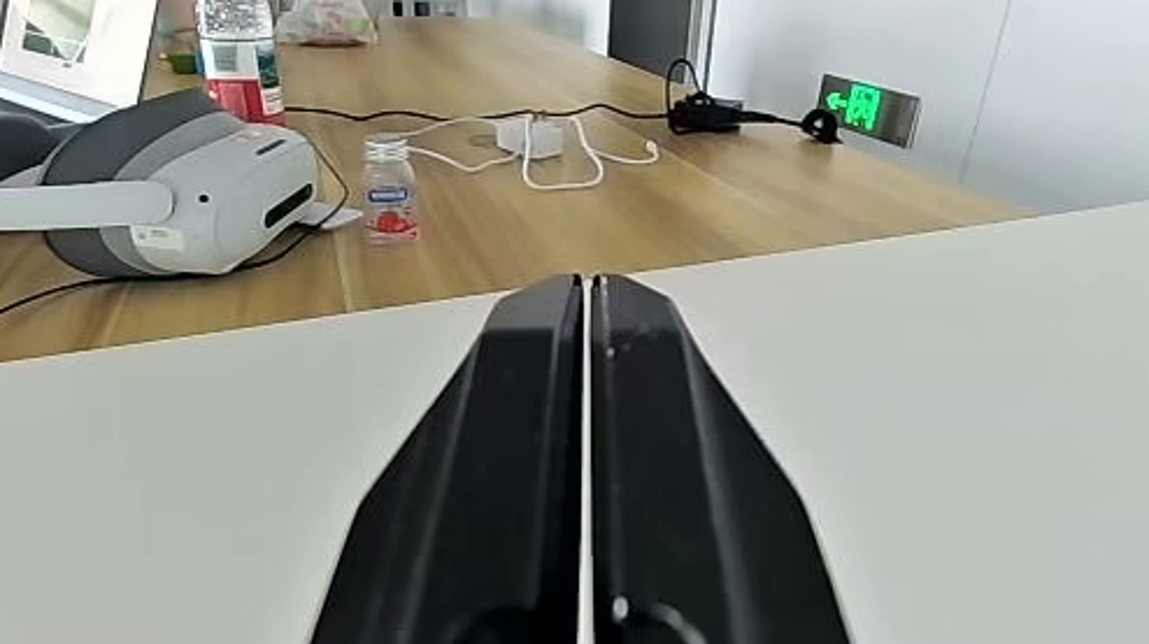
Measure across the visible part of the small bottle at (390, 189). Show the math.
Actual size ≈ 7.8 cm
Edges: (390, 136), (390, 242)
Size in the image = 242 - 136 = 106 px
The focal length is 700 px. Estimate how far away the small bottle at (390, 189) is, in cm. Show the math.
Depth = focal length × actual size / size in the image = 700 × 7.8 / 106 = 51.5 cm
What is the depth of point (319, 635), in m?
0.05
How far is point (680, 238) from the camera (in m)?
0.56
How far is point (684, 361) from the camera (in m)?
0.07
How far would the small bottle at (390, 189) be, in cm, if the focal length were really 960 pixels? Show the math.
Depth = focal length × actual size / size in the image = 960 × 7.8 / 106 = 70.6 cm
